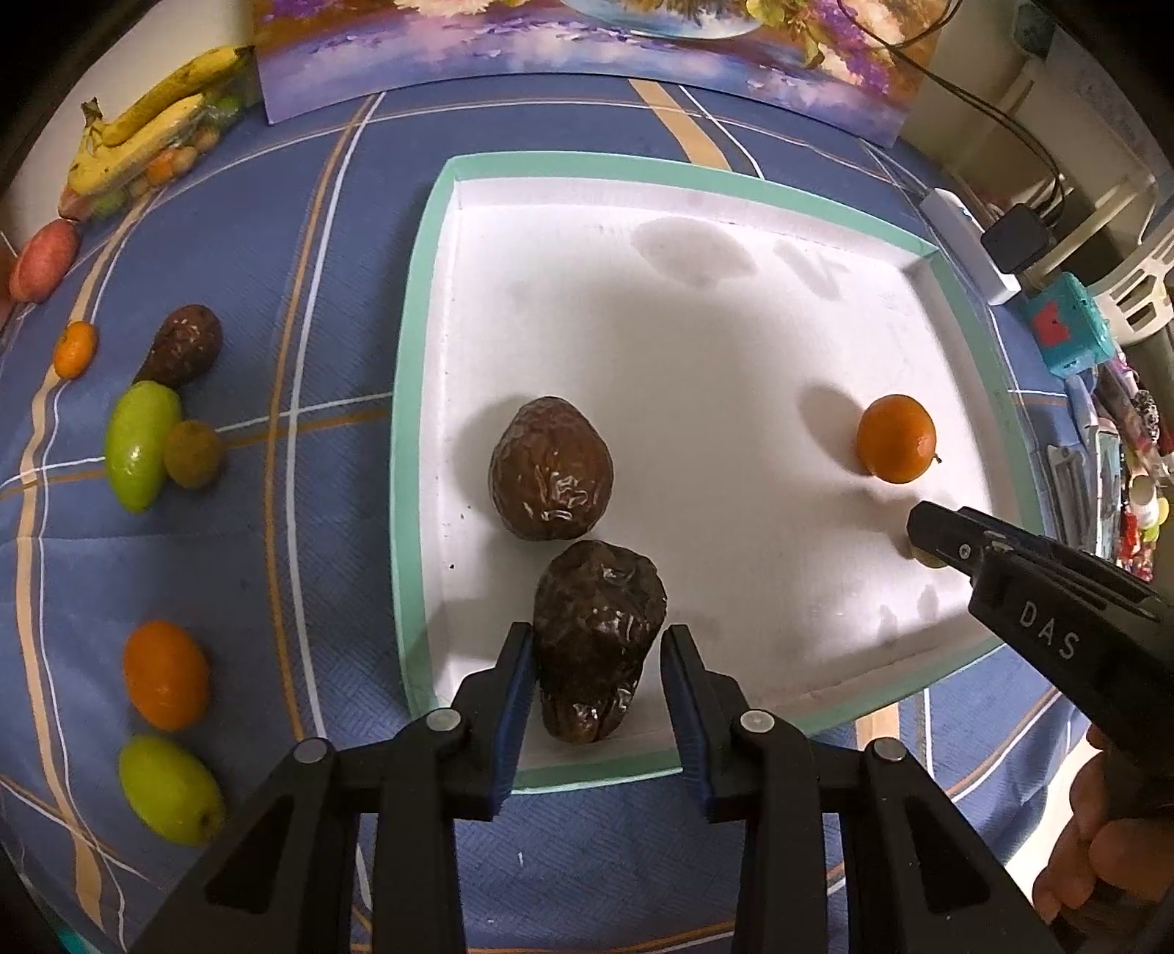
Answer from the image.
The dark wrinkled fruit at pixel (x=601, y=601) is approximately 0.030 m in width.
